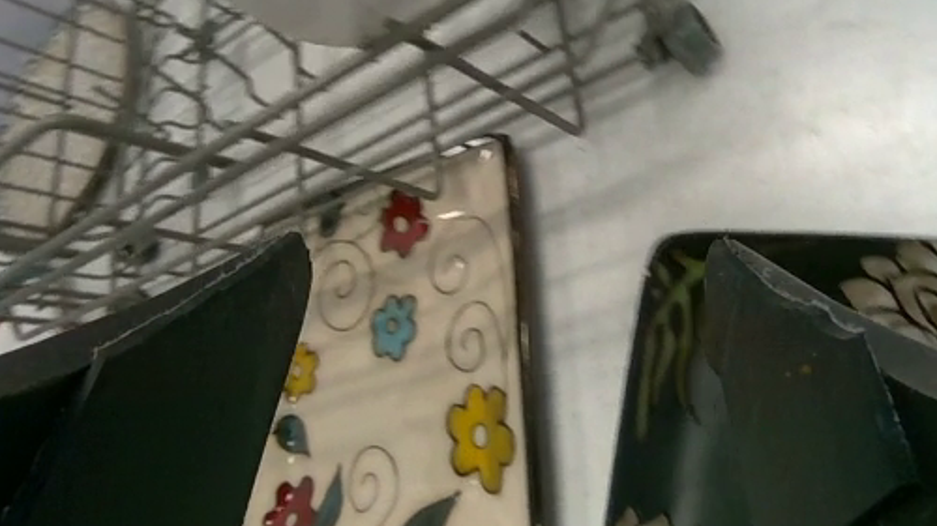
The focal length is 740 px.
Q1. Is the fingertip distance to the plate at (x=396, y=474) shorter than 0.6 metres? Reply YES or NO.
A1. YES

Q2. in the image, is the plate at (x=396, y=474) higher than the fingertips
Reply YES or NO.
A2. NO

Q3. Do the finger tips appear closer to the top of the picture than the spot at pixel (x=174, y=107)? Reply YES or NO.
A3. NO

